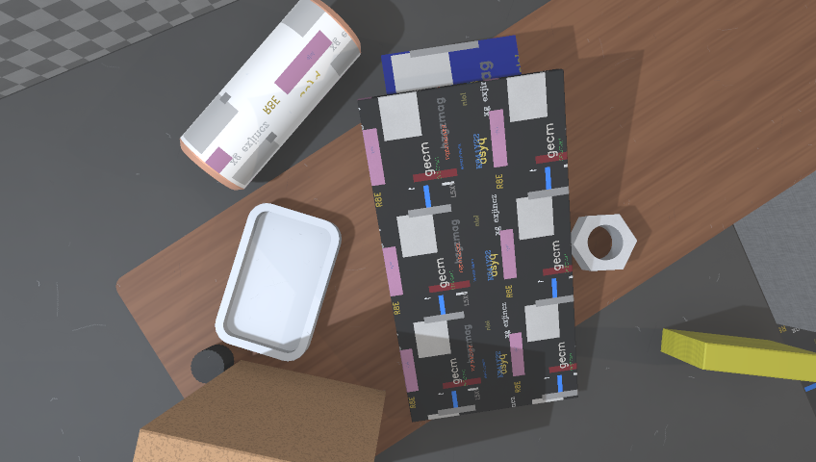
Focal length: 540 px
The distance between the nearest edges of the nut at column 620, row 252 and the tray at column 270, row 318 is 16.4 cm.
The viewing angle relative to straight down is 1 deg.
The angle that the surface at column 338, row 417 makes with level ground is 90 deg.
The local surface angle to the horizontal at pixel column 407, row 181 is 21 deg.
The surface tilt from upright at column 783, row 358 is 90 deg.
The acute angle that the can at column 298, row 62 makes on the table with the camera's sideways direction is 49 deg.
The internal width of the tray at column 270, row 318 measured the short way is 5.6 cm.
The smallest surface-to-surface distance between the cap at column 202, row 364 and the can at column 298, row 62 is 11.2 cm.
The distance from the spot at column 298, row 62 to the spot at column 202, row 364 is 21.6 cm.
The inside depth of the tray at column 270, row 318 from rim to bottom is 0.8 cm.
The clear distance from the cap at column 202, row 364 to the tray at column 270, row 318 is 0.7 cm.
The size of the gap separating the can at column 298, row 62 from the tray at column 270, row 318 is 1.5 cm.
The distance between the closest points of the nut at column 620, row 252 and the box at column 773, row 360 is 5.8 cm.
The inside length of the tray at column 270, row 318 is 9.2 cm.
